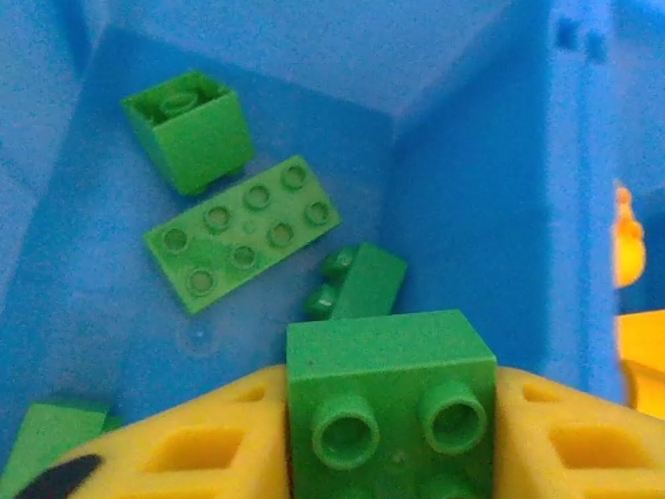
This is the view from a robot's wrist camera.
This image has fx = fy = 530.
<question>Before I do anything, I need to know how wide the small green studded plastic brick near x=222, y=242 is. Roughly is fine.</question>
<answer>I'd put it at 30 millimeters.</answer>
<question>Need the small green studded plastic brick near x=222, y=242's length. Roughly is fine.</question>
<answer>around 61 millimeters</answer>
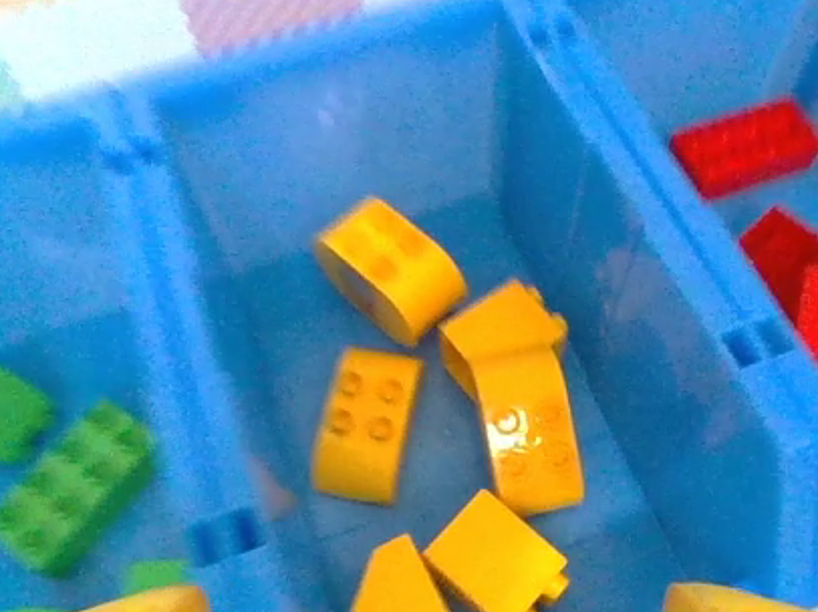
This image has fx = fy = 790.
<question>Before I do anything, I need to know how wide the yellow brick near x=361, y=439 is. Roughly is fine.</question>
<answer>I'd put it at 32 millimeters.</answer>
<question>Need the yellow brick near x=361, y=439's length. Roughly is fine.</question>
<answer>around 59 millimeters</answer>
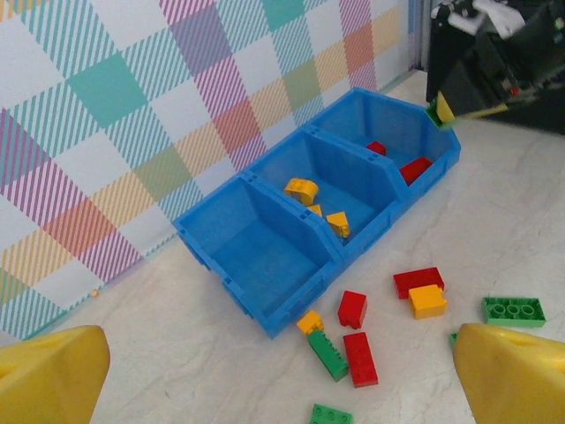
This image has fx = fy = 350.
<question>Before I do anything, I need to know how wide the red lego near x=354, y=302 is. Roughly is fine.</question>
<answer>I'd put it at 35 millimeters.</answer>
